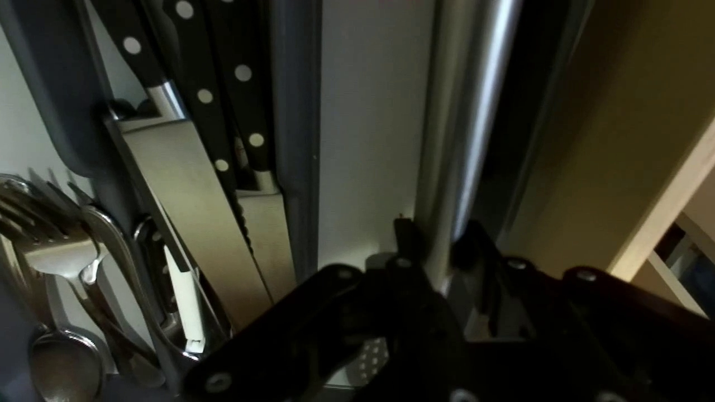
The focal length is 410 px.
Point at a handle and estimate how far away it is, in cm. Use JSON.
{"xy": [123, 17], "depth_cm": 17.4}
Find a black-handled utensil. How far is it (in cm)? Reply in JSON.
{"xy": [197, 84], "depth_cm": 20.0}
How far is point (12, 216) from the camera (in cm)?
24.3
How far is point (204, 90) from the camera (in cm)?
20.1
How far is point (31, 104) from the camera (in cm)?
21.2
